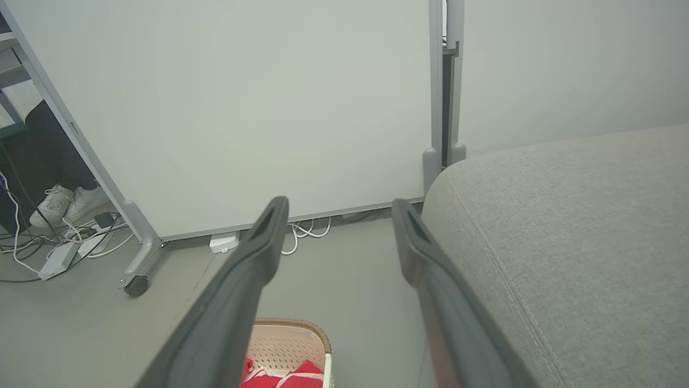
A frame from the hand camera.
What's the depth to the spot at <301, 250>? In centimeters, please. 84.0 cm.
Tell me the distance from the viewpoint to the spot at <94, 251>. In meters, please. I'd estimate 1.054 m.
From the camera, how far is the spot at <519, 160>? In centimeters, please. Depth: 39.3 cm.
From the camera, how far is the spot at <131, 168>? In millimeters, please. Depth: 769 mm.
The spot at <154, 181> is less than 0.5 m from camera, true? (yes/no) No.
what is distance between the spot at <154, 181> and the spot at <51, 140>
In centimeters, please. Roughly 99.5 cm.
